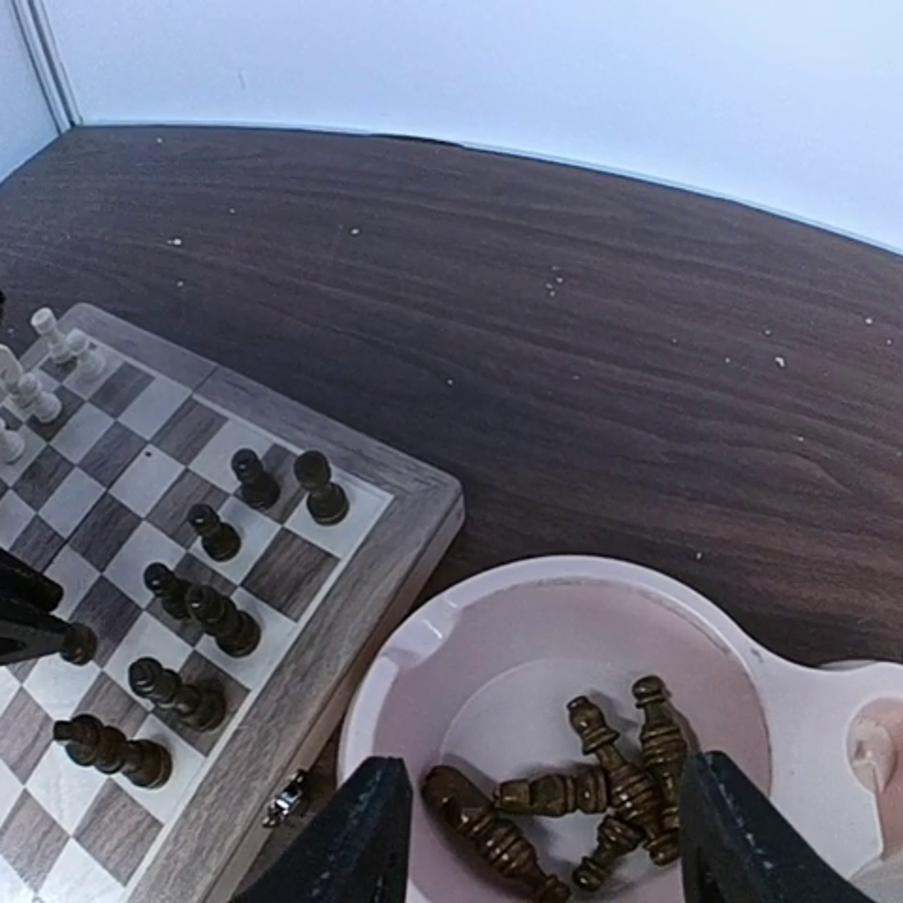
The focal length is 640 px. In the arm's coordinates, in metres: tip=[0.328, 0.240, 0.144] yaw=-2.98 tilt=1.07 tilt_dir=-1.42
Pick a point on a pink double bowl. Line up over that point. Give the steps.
Pink double bowl: at (851, 744)
Where the gripper would land: (541, 832)
Gap right in the picture ~ 0.101 m
Gap up in the picture ~ 0.017 m
Picture right, in the arm's axes = (cos(yaw), sin(yaw)) = (cos(-2.98), sin(-2.98)) = (-0.987, -0.161)
Picture up, in the arm's axes = (-sin(yaw), cos(yaw)) = (0.161, -0.987)
Move = gap right * picture right + gap up * picture up = 0.101 * (-0.987, -0.161) + 0.017 * (0.161, -0.987) = (-0.097, -0.033) m
Target = tip + move = (0.328, 0.240) + (-0.097, -0.033) = (0.231, 0.207) m
Length of the move = sqrt((-0.097)**2 + (-0.033)**2) = 0.102 m
Lined up before moving (within 0.02 m)? 0.102 >= 0.02, so no
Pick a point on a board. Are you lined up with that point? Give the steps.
Board: at (81, 512)
Where the gripper would land: (541, 832)
Gap right in the picture ~ -0.206 m
Gap up in the picture ~ 0.111 m
Picture right, in the arm's axes = (cos(yaw), sin(yaw)) = (cos(-2.98), sin(-2.98)) = (-0.987, -0.161)
Picture up, in the arm's axes = (-sin(yaw), cos(yaw)) = (0.161, -0.987)
Move = gap right * picture right + gap up * picture up = -0.206 * (-0.987, -0.161) + 0.111 * (0.161, -0.987) = (0.221, -0.076) m
Target = tip + move = (0.328, 0.240) + (0.221, -0.076) = (0.549, 0.164) m
Length of the move = sqrt(0.221**2 + (-0.076)**2) = 0.234 m
Lined up (within 0.02 m)? 0.234 >= 0.02, so no
